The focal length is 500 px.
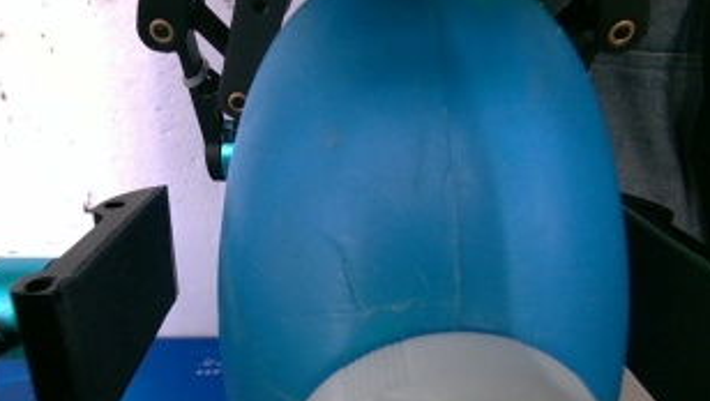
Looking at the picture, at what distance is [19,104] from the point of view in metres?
0.264

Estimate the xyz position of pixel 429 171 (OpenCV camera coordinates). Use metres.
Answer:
(0.009, -0.004, 0.062)

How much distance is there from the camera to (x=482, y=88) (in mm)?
65

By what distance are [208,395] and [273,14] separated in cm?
22.0

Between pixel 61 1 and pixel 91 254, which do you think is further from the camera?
pixel 61 1

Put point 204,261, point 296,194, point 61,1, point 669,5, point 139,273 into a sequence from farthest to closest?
1. point 669,5
2. point 204,261
3. point 61,1
4. point 139,273
5. point 296,194

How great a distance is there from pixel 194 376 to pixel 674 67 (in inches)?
13.76

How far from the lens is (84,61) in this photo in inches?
10.20

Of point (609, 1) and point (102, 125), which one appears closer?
point (609, 1)

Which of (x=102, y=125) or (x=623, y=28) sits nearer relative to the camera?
(x=623, y=28)

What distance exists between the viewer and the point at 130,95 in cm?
26.6

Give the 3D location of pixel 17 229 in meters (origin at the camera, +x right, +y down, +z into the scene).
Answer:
(-0.200, 0.017, 0.284)

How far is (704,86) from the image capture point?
1.053ft

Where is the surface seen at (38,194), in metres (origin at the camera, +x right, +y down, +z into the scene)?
(-0.184, -0.003, 0.279)

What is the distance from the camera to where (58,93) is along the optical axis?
26.3 cm

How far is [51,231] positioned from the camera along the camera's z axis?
0.286 meters

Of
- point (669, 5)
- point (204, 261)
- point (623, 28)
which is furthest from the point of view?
point (669, 5)

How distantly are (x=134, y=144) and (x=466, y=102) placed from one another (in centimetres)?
25.1

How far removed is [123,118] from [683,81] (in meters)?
0.343

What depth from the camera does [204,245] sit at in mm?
293

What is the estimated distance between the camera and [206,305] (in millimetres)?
304

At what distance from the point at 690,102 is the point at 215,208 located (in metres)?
0.305
